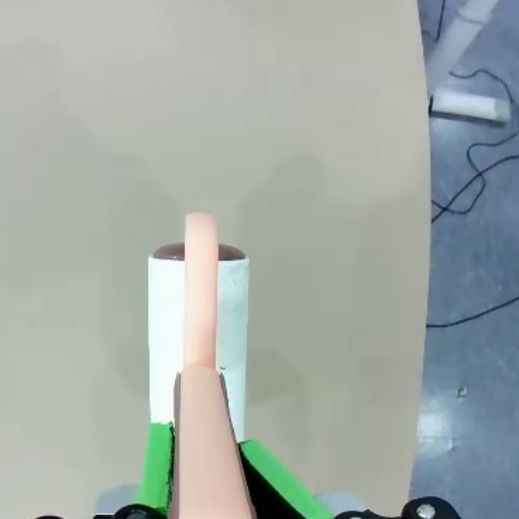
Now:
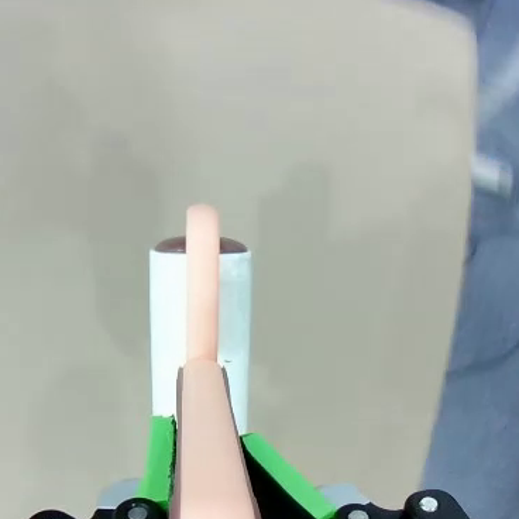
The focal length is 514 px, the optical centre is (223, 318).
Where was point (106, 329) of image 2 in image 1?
[58, 310]
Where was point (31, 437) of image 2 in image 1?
[5, 436]
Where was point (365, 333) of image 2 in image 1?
[336, 269]
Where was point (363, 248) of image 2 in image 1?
[317, 176]
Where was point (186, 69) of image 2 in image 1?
[101, 29]
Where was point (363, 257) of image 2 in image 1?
[319, 185]
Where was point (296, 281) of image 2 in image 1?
[249, 224]
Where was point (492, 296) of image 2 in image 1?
[510, 227]
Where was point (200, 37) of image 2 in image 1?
out of view
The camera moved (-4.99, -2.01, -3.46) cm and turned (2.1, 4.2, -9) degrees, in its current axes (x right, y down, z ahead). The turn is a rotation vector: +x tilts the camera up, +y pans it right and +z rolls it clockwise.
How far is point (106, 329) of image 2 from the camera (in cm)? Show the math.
In image 1: (58, 310)
Lens distortion: too large to triangulate
Depth ≈ 35.9 cm
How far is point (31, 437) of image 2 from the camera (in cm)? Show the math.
In image 1: (5, 436)
Lens distortion: too large to triangulate
Depth ≈ 36.1 cm
